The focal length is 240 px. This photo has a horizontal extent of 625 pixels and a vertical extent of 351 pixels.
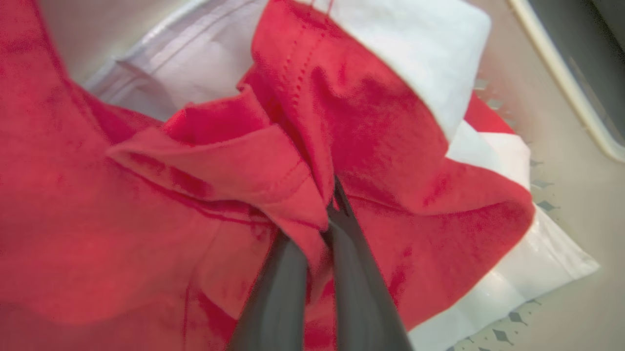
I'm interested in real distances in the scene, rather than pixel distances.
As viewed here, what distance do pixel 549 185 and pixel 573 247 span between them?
3.3 centimetres

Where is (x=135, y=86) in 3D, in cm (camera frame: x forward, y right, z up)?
(10.0, -7.7, 3.5)

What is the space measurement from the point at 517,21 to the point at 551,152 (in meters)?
0.065

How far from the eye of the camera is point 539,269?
119 millimetres

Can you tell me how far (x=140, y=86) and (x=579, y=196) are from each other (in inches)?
8.30

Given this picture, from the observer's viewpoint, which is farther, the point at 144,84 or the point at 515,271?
the point at 515,271

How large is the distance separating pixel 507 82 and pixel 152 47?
158mm

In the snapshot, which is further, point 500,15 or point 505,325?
point 505,325

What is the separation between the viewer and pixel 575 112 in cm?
9.6

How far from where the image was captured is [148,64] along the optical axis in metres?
0.098

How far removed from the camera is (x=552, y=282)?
0.381ft

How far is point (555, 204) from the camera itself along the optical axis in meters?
0.118

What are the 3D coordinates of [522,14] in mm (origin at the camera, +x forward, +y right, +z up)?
(89, 82, 60)

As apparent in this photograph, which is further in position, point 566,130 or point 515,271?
point 515,271

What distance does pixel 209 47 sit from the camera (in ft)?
0.351

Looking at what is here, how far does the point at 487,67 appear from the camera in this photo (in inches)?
4.35

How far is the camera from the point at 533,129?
112mm

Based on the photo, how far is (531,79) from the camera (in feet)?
0.331

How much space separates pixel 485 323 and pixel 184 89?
0.203 metres

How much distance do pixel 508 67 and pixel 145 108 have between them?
0.168 meters

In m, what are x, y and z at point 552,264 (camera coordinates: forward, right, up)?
(0.116, 0.123, -0.051)
